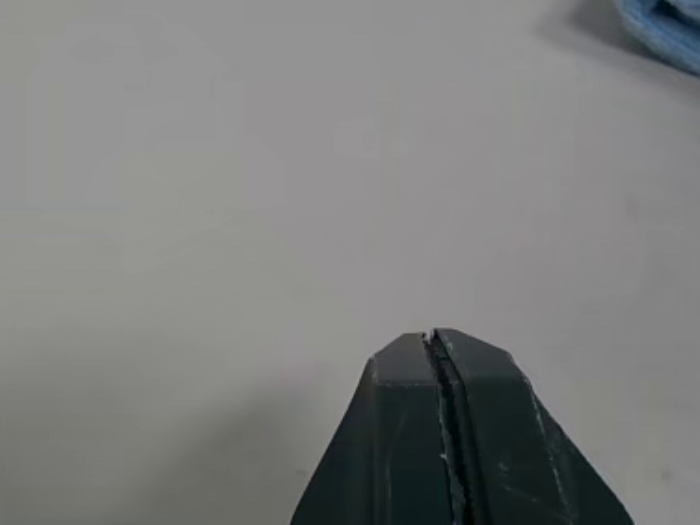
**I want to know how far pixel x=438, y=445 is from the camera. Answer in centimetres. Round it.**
7

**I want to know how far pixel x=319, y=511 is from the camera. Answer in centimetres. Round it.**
6

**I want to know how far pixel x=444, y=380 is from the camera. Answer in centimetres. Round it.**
8

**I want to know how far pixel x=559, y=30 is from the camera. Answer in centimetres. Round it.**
33

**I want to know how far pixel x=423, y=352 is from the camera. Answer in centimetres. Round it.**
9

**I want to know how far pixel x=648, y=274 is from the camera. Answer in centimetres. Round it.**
20

